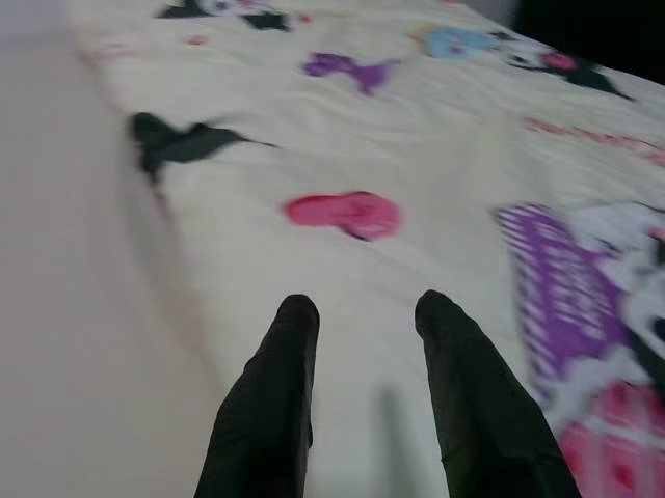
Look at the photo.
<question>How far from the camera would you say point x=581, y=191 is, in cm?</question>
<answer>32.6 cm.</answer>
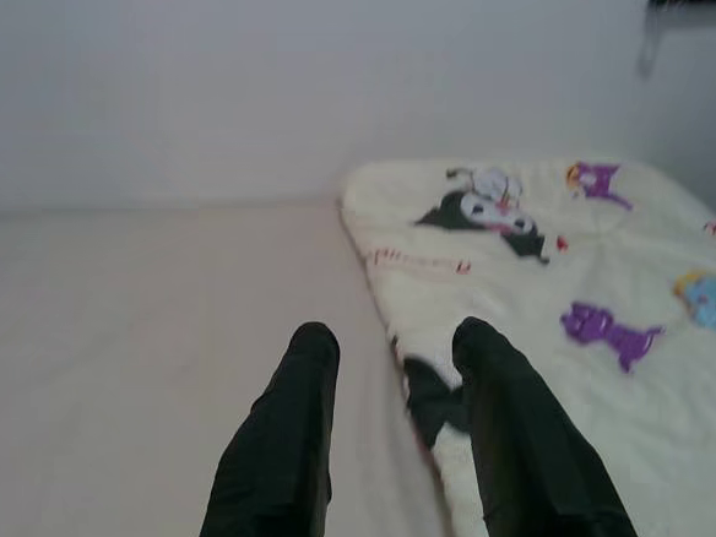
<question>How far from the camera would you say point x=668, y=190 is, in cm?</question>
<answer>86.0 cm.</answer>
